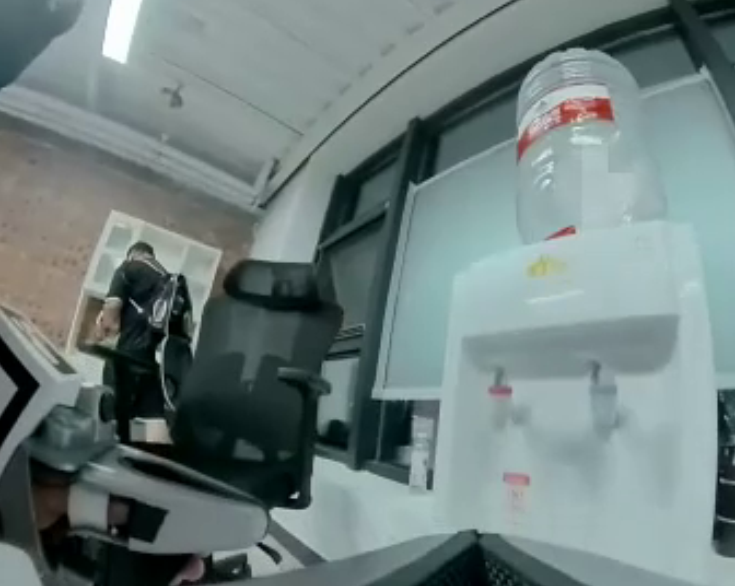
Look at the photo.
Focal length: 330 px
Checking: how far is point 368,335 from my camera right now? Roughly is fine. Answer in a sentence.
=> The photo places point 368,335 at a depth of 1.7 meters.
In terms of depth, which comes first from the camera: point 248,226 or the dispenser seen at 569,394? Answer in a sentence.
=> Weighing point 248,226 against the dispenser seen at 569,394 for camera distance, the nearer is the dispenser seen at 569,394.
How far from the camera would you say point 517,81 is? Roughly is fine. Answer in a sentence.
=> Point 517,81 is at a depth of 1.7 meters.
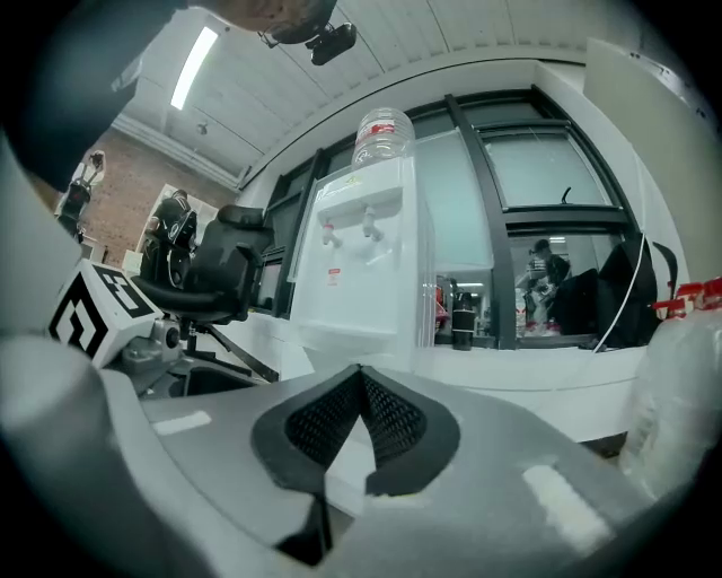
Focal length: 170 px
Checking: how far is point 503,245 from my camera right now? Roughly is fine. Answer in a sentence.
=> The photo places point 503,245 at a depth of 0.7 meters.
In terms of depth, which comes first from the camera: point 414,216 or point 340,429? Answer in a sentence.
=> Weighing point 414,216 against point 340,429 for camera distance, the nearer is point 340,429.
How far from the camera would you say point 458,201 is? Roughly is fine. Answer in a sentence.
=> Point 458,201 is at a depth of 0.9 meters.
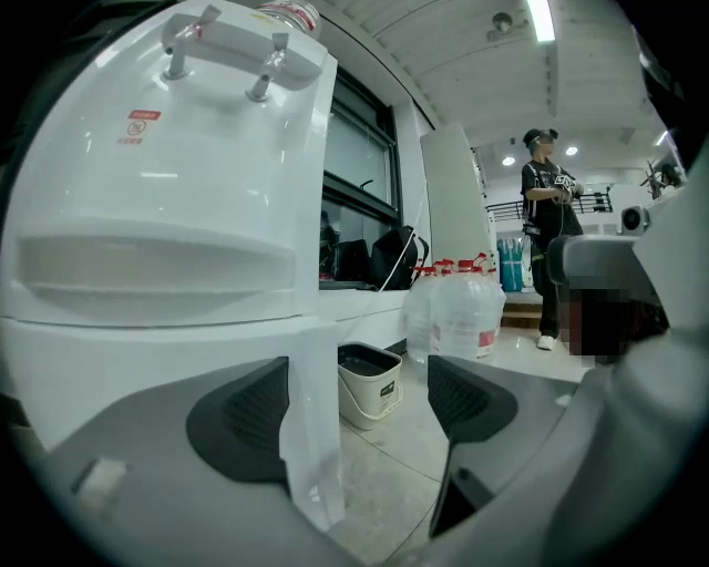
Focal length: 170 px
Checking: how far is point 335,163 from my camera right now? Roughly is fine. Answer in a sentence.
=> The photo places point 335,163 at a depth of 1.0 meters.
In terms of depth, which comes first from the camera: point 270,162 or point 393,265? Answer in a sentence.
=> Weighing point 270,162 against point 393,265 for camera distance, the nearer is point 270,162.
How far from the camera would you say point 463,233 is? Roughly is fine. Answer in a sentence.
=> Point 463,233 is at a depth of 1.0 meters.
